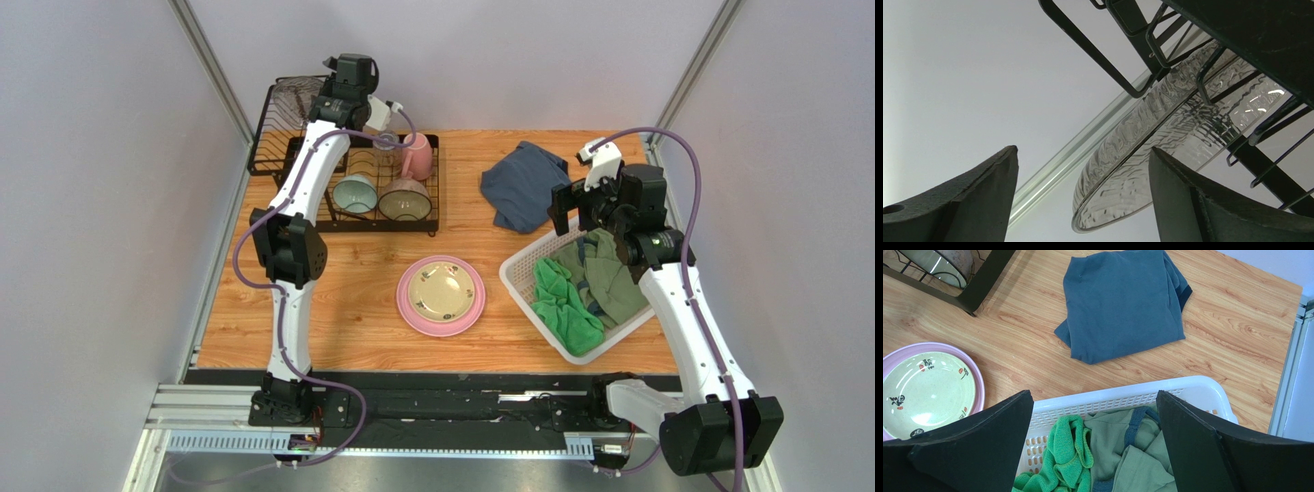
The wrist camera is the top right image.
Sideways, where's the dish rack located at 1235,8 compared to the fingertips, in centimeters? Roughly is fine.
4 cm right

